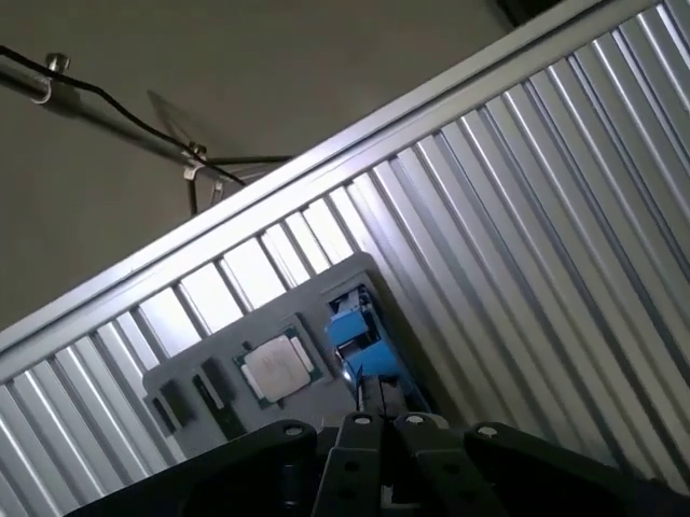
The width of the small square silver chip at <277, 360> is 48 millimetres.
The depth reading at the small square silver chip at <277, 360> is 316 millimetres.
